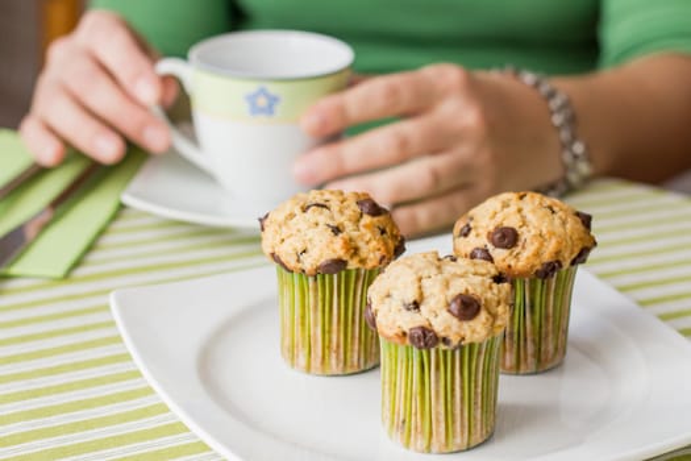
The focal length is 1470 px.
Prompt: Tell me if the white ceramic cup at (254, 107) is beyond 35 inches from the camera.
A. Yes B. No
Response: B. No

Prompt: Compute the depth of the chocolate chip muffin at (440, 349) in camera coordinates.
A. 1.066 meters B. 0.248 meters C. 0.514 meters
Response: C. 0.514 meters

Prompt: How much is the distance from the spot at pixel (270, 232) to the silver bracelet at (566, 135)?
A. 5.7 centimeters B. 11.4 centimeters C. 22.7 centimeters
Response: C. 22.7 centimeters

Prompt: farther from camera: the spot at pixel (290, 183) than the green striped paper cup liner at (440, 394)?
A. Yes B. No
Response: A. Yes

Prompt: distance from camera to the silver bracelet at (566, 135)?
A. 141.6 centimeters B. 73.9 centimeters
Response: B. 73.9 centimeters

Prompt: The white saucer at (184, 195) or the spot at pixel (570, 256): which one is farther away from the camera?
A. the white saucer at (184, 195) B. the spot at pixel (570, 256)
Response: A. the white saucer at (184, 195)

